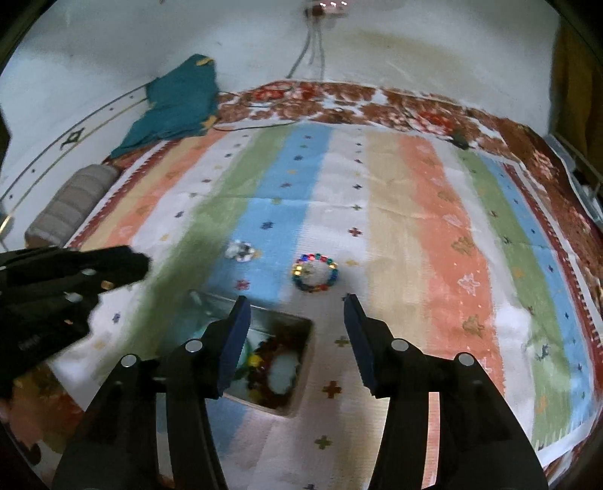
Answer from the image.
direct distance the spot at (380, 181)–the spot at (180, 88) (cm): 99.4
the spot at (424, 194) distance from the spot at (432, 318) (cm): 25.9
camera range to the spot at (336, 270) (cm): 30.8
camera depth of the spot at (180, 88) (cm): 77.7
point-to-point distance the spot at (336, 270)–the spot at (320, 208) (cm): 12.7
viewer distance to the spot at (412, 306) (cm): 26.6
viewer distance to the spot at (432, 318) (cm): 25.2
